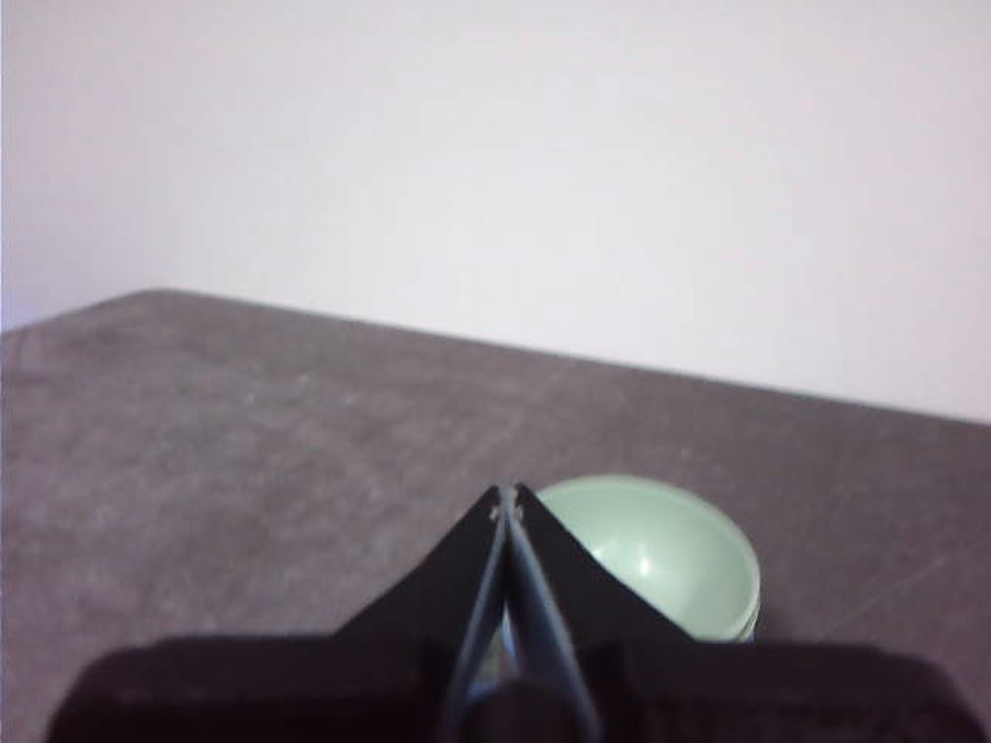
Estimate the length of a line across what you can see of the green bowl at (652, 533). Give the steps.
Actual size ≈ 12.4 cm
Edge pixels: (584, 478), (756, 612)
Size in pixels = √((756 − 584)² + (612 − 478)²) = 218 px
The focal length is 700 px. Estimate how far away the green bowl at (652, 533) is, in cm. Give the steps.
Depth = focal length × actual size ÷ size in pixels = 700 × 12.4 ÷ 218 = 39.8 cm
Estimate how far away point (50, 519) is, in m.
0.520
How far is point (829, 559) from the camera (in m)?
0.501
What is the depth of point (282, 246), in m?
0.913
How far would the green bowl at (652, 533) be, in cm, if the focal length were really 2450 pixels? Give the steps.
Depth = focal length × actual size ÷ size in pixels = 2450 × 12.4 ÷ 218 = 139.4 cm
